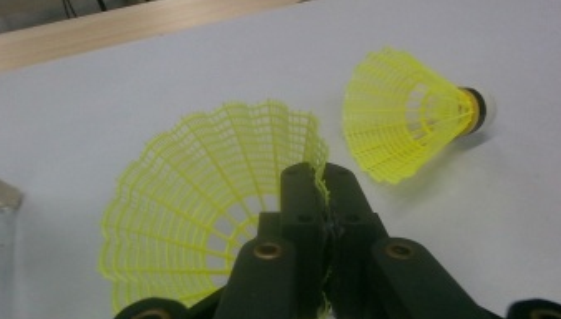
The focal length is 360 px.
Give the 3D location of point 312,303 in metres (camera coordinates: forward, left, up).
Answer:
(0.079, -0.007, -0.032)

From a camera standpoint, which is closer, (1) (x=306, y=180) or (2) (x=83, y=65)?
(1) (x=306, y=180)

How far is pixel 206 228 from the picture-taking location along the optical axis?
0.15m

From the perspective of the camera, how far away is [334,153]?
20.4 cm

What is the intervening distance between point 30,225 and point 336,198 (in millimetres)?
164

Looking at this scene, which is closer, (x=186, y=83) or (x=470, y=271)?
(x=470, y=271)

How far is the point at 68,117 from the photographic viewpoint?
0.23m

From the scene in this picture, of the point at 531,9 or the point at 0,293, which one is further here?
the point at 531,9

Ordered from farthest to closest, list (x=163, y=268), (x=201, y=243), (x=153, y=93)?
(x=153, y=93) → (x=201, y=243) → (x=163, y=268)

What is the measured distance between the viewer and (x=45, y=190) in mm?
189

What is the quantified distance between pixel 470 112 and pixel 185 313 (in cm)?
18.2

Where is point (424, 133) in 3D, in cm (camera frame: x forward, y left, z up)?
(20.4, -8.1, 1.4)

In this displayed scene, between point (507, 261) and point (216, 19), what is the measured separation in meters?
0.30

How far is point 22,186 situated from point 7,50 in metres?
0.19

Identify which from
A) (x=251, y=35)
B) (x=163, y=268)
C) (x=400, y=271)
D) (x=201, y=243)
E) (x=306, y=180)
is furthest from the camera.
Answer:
(x=251, y=35)

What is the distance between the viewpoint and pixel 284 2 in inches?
14.24

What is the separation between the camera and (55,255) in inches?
6.50

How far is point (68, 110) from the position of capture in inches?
9.01

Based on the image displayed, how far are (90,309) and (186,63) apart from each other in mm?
172

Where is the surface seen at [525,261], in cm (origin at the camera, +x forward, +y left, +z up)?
(16.1, -11.1, -4.6)

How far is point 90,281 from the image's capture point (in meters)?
0.16

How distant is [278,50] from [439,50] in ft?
0.39

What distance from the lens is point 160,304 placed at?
0.201 ft
